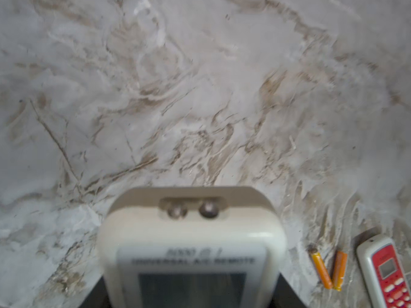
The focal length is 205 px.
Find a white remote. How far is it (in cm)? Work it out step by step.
Pixel: (190, 245)
Edge pixels: (97, 248), (286, 248)
Size in the image = 286 - 97 = 189 px
Real size ≈ 4.8 cm
Distance from the camera = focal length × real size / size in the image = 205 × 4.8 / 189 = 5.2 cm
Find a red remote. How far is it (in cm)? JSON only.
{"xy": [383, 273], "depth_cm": 25.5}
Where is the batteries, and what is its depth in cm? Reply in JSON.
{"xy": [339, 271], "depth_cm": 25.0}
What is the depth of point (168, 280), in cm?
5.3
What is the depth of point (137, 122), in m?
0.229
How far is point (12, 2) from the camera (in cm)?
21.8
